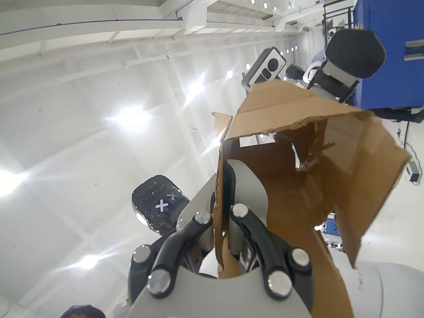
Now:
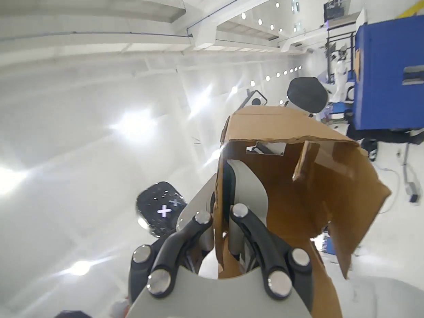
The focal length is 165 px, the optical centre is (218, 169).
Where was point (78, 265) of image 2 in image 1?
[86, 260]
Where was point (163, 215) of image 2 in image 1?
[161, 210]
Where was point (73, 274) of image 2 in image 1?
[81, 268]
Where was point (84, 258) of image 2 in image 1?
[91, 253]
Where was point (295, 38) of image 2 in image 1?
[290, 16]
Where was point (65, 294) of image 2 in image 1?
[75, 289]
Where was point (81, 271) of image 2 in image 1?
[89, 265]
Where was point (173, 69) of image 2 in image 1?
[165, 56]
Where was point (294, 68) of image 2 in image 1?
[290, 49]
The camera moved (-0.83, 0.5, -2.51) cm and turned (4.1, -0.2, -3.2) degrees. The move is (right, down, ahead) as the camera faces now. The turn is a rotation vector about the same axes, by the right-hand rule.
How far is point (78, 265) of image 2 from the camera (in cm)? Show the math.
Same point in image 1: (86, 260)
Lens distortion: too large to triangulate
Estimated depth ≈ 280.1 cm
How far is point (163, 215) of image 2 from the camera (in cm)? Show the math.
Same point in image 1: (161, 210)
Lens distortion: small
Corrected for the turn = (161, 210) rotated by (-4.1, 0.2, 3.2) degrees = (158, 219)
Parallax in x = 158 − 163 = -5 px, too small to triangulate
Estimated depth ≈ 53.2 cm
